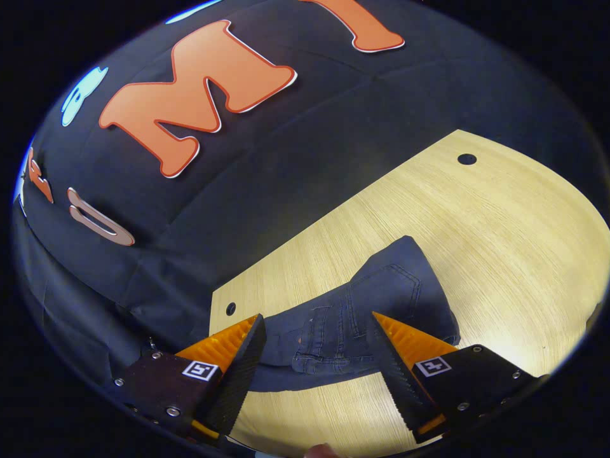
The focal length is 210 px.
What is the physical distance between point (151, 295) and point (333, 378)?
69.4 cm

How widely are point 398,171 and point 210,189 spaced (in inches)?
19.24

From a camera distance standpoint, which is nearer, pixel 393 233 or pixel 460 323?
pixel 460 323

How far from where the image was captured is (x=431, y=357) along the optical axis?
0.070 metres

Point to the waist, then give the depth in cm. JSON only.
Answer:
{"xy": [326, 346], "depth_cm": 28.0}

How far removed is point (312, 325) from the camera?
13.29 inches

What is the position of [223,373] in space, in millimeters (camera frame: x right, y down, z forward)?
(-40, 79, 68)

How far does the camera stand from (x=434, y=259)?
0.993ft

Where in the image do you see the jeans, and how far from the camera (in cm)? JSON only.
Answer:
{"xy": [375, 305], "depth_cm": 27.2}

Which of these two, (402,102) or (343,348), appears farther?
(402,102)

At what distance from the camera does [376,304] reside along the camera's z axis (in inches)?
10.67

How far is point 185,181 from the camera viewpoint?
1.274ft

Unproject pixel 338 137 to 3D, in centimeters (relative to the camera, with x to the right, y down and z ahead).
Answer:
(7.4, -23.3, 40.6)

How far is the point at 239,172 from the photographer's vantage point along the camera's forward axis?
41.4 centimetres

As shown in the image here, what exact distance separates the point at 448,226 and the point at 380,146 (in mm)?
276

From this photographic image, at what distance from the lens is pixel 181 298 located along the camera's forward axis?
62.8 cm

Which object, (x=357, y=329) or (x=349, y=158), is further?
(x=349, y=158)

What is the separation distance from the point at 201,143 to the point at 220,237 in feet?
0.988

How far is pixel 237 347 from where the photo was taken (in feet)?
0.315
